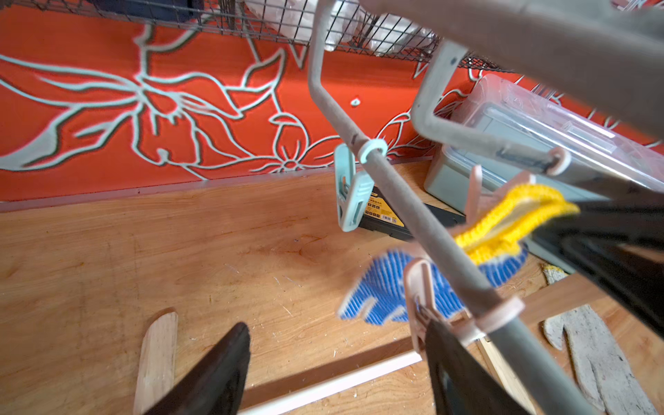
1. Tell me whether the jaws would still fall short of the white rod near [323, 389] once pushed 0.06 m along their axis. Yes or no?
yes
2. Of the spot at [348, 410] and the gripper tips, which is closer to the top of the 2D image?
the gripper tips
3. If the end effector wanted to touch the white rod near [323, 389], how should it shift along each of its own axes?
left 0.014 m, down 0.221 m and forward 0.088 m
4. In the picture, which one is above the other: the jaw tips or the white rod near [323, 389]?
the jaw tips
